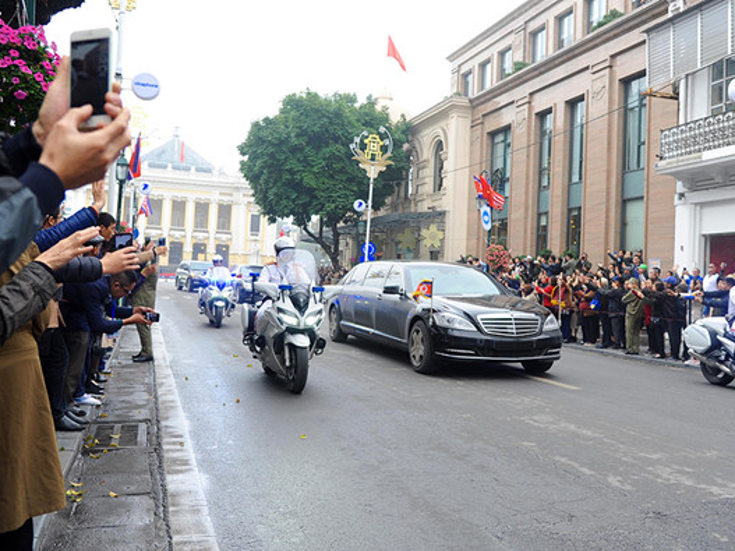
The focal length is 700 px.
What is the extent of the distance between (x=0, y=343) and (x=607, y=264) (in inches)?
962

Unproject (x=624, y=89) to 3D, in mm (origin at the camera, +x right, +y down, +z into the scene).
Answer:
(9305, -6728, 24996)

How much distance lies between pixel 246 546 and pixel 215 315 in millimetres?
14002

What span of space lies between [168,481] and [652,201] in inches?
820

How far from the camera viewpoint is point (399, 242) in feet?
142

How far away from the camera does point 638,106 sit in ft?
78.9

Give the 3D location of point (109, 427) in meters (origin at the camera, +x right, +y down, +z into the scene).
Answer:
(-2.29, 1.35, 6.32)

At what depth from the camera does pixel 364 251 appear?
105 feet

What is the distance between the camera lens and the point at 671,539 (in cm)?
375

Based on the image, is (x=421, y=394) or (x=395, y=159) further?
(x=395, y=159)

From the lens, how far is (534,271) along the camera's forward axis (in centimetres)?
2097

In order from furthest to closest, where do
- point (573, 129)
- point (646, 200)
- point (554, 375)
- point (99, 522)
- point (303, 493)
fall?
point (573, 129) > point (646, 200) > point (554, 375) > point (303, 493) > point (99, 522)

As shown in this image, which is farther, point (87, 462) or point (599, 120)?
point (599, 120)

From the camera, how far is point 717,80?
1936cm

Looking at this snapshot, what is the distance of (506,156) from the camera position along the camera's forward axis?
112 ft

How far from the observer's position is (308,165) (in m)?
41.3

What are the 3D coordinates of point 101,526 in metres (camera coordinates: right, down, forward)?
(-1.45, 1.37, 3.87)

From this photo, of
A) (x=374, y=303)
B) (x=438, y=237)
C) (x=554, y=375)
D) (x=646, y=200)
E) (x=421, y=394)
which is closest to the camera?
(x=421, y=394)

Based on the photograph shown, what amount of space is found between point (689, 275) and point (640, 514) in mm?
13944

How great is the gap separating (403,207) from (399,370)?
34348mm

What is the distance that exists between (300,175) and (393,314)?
3047 cm

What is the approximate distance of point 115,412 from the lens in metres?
6.96

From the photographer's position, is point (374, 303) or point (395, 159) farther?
point (395, 159)
